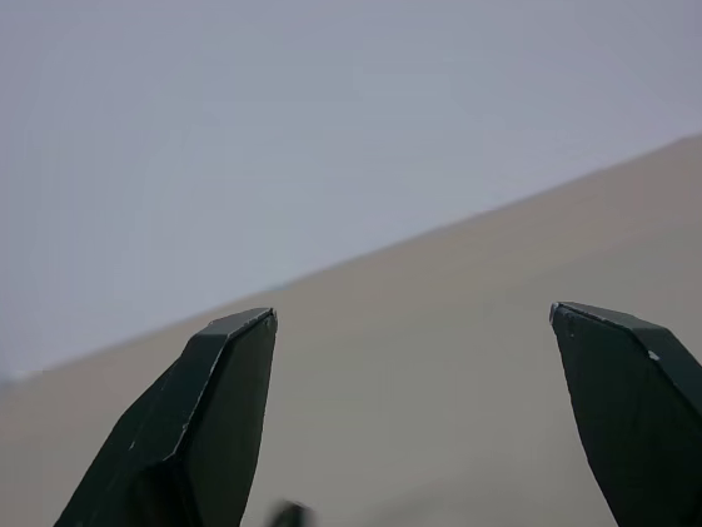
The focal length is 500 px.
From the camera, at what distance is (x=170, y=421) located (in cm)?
6.3

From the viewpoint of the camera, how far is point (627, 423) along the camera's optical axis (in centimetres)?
7.5

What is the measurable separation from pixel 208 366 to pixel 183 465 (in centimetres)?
1.5

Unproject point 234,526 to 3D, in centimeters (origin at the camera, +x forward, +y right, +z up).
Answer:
(7.3, -1.7, -4.0)

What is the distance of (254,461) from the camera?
0.09 meters

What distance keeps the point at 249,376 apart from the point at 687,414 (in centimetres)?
6.5

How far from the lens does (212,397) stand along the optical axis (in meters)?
0.07

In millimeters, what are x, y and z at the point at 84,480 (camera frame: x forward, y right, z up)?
(58, -32, -26)

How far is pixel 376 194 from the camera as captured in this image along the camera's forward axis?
2.272 ft

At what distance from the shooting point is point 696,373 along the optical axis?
0.220 ft

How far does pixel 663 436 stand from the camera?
0.219 feet

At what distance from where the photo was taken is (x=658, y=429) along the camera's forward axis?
0.07m

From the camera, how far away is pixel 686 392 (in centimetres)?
6.4

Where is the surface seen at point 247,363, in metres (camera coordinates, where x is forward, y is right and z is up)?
(0.084, -0.018, -0.017)
